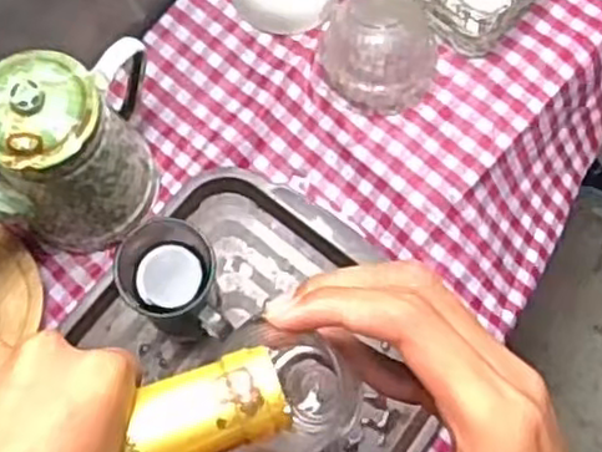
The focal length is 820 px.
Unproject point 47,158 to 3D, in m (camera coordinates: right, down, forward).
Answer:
(-0.188, -0.051, 0.605)

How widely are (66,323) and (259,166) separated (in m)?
0.23

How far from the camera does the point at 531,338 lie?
1486 mm

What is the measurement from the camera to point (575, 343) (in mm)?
1514

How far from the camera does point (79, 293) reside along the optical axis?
0.77 metres

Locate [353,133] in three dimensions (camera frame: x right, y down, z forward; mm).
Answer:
(50, -90, 789)

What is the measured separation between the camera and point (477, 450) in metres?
0.26

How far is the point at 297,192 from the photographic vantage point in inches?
31.45

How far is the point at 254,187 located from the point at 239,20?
0.18m

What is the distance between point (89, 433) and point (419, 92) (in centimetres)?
60.6

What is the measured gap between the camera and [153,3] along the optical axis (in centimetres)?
82.5

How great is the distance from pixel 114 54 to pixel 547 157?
0.44 m

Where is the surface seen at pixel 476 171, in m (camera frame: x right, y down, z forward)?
(0.161, -0.053, 0.769)

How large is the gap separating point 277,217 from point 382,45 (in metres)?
0.19

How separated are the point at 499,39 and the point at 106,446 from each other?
0.66m

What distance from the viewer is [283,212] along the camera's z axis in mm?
782

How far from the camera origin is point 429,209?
766 mm

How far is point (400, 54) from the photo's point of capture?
2.435 ft
